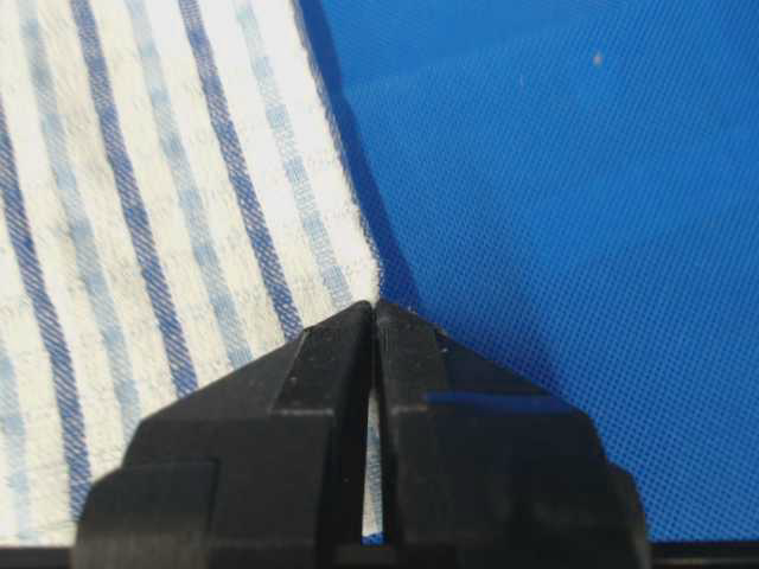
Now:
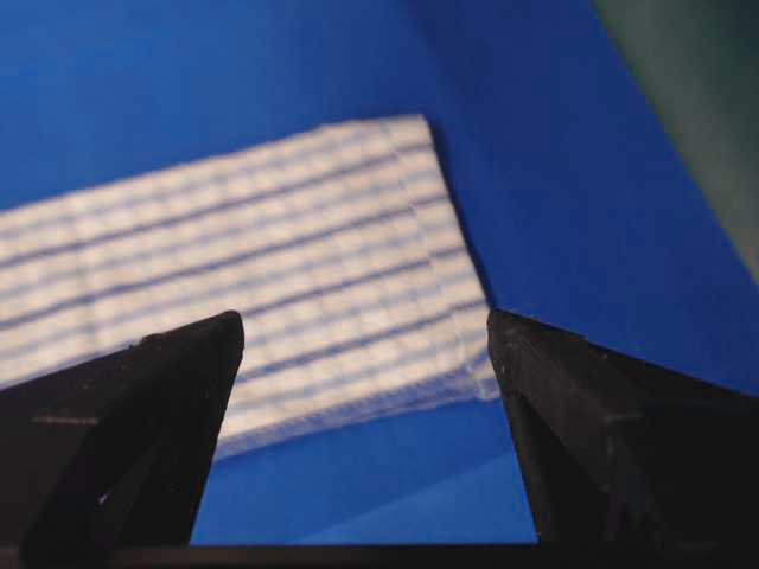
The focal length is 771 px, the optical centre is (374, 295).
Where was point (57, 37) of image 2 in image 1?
out of view
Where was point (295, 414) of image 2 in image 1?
out of view
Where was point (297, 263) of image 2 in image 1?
out of view
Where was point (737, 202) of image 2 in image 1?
out of view
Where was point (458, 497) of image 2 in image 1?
out of view
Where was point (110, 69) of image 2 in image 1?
out of view
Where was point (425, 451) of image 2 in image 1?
out of view
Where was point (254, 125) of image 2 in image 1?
out of view
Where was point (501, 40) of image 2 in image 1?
out of view
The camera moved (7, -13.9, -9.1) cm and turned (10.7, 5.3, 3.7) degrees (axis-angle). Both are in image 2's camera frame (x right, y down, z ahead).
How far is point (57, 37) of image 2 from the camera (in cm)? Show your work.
Same point in image 1: out of view, so can't triangulate
Depth ≈ 39.2 cm
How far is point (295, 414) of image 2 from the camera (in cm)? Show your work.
Same point in image 1: out of view, so can't triangulate
Depth ≈ 31.4 cm
